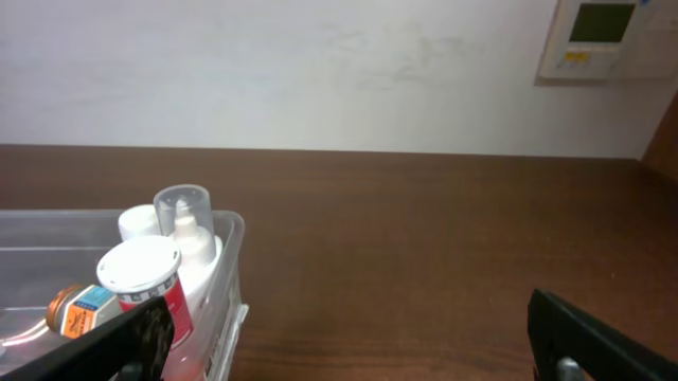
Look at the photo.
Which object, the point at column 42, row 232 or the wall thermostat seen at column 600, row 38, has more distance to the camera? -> wall thermostat seen at column 600, row 38
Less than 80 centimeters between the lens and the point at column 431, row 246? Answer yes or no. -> yes
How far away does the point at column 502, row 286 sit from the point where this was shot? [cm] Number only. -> 34.1
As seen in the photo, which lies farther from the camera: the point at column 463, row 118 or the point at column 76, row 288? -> point at column 463, row 118
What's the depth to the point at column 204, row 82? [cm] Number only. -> 57.1
